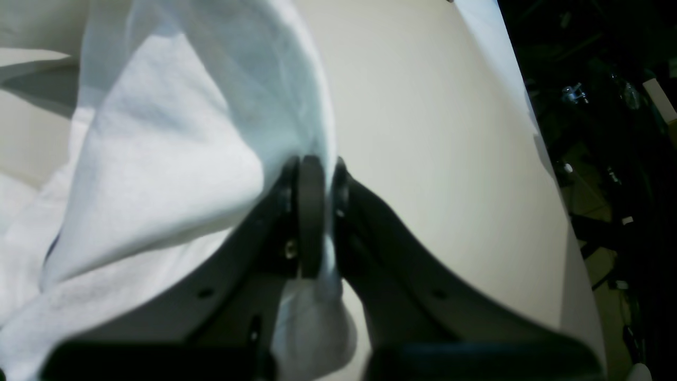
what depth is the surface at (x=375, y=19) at 0.37 m
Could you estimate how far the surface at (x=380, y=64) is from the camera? 0.34 m
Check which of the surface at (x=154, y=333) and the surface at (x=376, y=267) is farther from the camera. the surface at (x=376, y=267)
